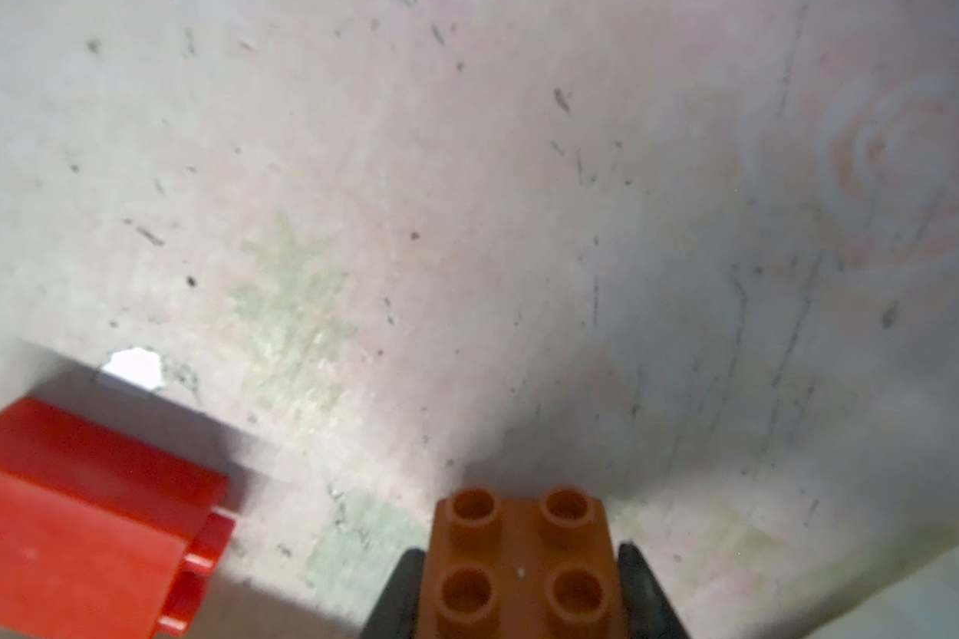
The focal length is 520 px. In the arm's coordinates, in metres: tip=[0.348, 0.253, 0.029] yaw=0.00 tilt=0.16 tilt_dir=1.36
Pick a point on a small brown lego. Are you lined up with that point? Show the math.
Small brown lego: pixel (526, 581)
Going straight down, the gripper lands at: (504, 513)
Gap right in the picture ≈ 0.003 m
Gap up in the picture ≈ 0.009 m, ignoring height (the point only appears below the landing spot because of the viewpoint)
Picture right, in the arm's axes = (cos(yaw), sin(yaw)) = (cos(0.00), sin(0.00)) = (1.000, 0.000)
Picture up, in the arm's axes = (-sin(yaw), cos(yaw)) = (0.000, 1.000)
Move = gap right × picture right + gap up × picture up = 0.003 × (1.000, 0.000) + 0.009 × (0.000, 1.000) = (0.003, 0.009) m
New position = tip + move = (0.348, 0.253) + (0.003, 0.009) = (0.351, 0.262) m
Length of the move = √(0.003² + 0.009²) = 0.009 m
Lined up (within 0.02 m)? 0.009 < 0.02, so yes
